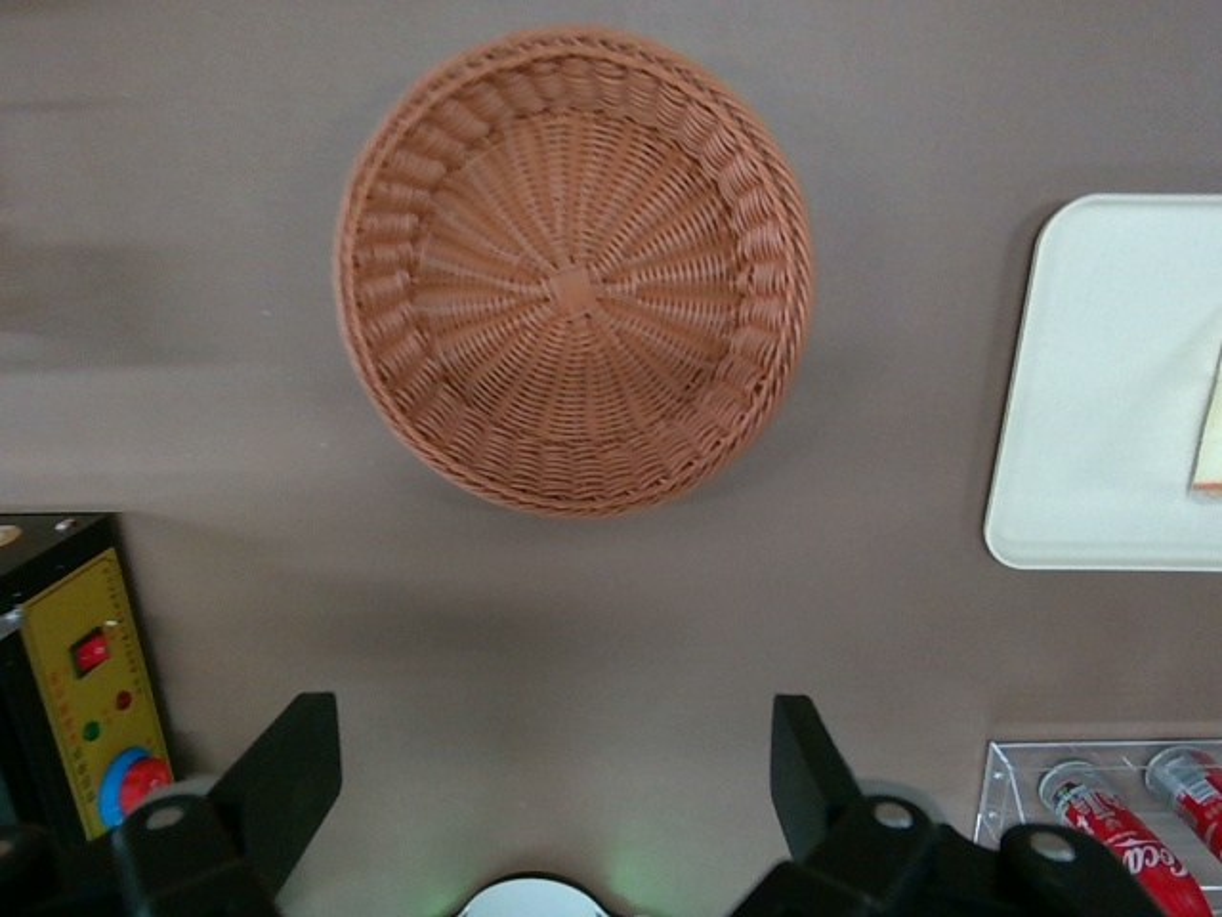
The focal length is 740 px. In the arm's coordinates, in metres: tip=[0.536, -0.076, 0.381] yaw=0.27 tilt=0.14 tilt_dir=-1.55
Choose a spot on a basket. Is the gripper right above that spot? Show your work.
Basket: pixel (575, 268)
Spot straight below the gripper: (612, 388)
Gap right in the picture: about -0.023 m
Gap up in the picture: about 0.081 m
Picture right, in the arm's axes = (cos(yaw), sin(yaw)) = (cos(0.27), sin(0.27)) = (0.964, 0.267)
Picture up, in the arm's axes = (-sin(yaw), cos(yaw)) = (-0.267, 0.964)
Move = gap right * picture right + gap up * picture up = -0.023 * (0.964, 0.267) + 0.081 * (-0.267, 0.964) = (-0.044, 0.072) m
Target = tip + move = (0.536, -0.076) + (-0.044, 0.072) = (0.492, -0.004) m
Distance to move = sqrt((-0.044)^2 + 0.072^2) = 0.084 m
Lined up (within 0.02 m)? 0.084 >= 0.02, so no
